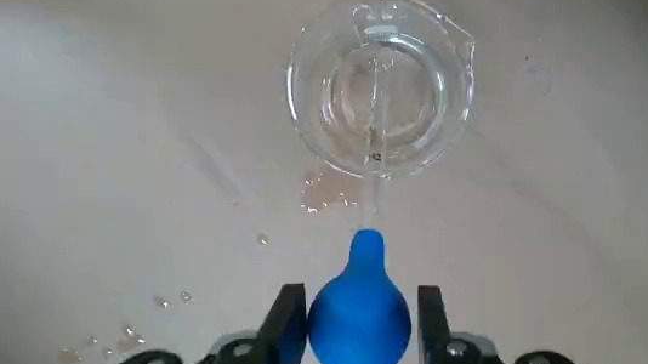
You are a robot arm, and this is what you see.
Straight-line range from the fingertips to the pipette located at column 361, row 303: 6 millimetres.
